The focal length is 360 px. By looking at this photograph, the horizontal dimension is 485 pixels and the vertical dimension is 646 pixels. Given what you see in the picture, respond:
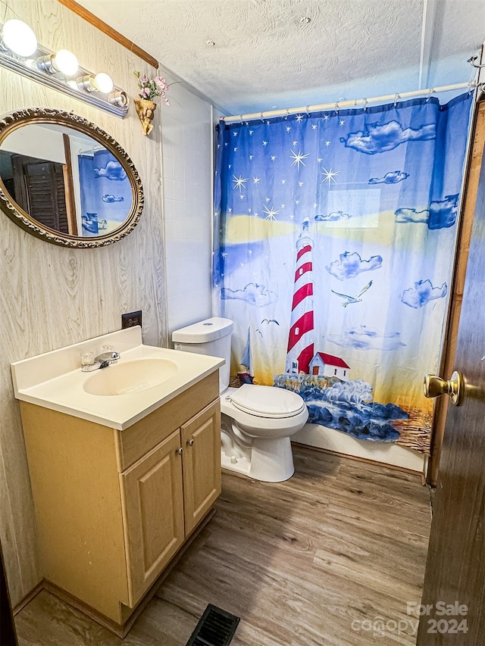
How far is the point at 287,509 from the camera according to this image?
1.89 m

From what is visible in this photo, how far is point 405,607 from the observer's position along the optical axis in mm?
1384

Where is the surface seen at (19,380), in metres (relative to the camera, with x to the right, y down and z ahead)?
(-0.79, 0.20, 1.28)

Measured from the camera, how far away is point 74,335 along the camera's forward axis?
4.89 ft

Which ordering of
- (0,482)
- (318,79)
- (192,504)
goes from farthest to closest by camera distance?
1. (318,79)
2. (192,504)
3. (0,482)

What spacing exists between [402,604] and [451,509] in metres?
0.99

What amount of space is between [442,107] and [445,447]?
70.0 inches

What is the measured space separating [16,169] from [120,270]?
0.58 m

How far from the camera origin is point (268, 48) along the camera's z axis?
5.26 feet

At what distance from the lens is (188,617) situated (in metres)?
1.34

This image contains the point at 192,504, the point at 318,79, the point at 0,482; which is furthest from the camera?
the point at 318,79

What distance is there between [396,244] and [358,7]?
108 cm

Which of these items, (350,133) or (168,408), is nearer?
(168,408)

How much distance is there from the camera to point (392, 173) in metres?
1.95

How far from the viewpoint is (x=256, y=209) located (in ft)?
7.55

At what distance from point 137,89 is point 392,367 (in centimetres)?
198

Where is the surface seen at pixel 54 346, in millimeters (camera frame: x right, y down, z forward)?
(-737, 92, 1413)

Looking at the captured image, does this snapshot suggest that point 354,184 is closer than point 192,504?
No

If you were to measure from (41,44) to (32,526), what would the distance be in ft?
5.84

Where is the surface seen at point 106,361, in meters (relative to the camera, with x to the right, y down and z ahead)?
(-0.58, 0.17, 1.54)

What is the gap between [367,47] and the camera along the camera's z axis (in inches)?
62.5

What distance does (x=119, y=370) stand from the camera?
158 centimetres

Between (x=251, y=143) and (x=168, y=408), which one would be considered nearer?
(x=168, y=408)
